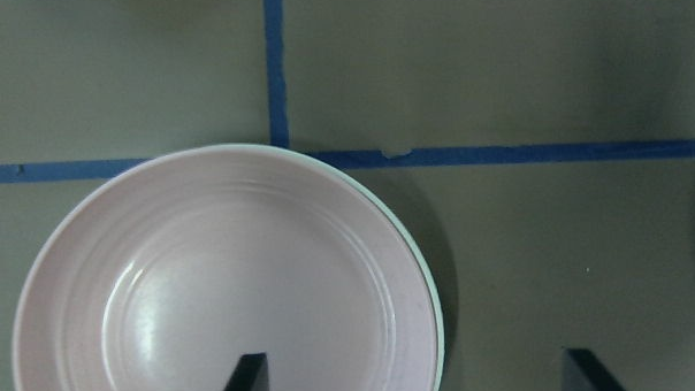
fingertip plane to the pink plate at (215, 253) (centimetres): 13.2
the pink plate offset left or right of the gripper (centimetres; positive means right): -9.8
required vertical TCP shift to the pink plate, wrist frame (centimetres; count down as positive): -0.2
